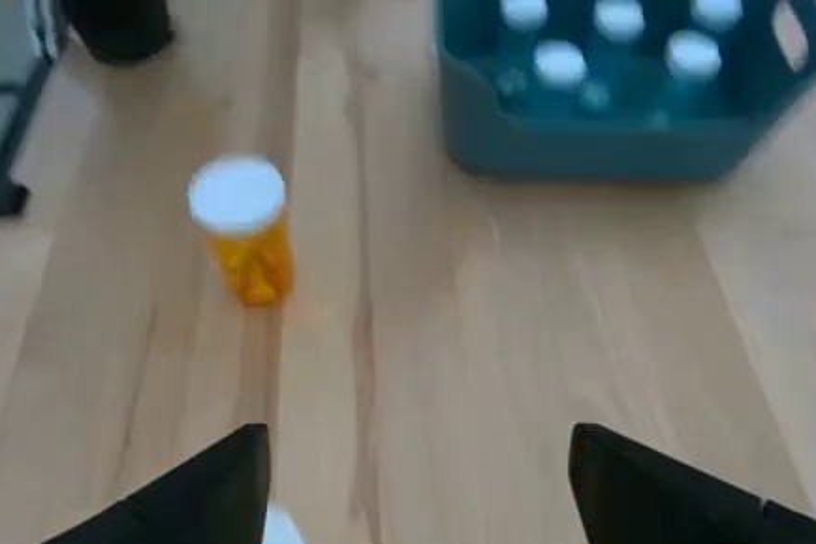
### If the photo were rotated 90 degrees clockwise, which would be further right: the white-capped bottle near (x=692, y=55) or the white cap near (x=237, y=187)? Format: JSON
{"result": "the white-capped bottle"}

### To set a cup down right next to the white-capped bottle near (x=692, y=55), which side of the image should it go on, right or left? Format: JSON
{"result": "right"}

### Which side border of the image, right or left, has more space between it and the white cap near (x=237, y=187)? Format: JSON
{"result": "right"}

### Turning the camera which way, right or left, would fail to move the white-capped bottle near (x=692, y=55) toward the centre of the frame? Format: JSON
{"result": "left"}

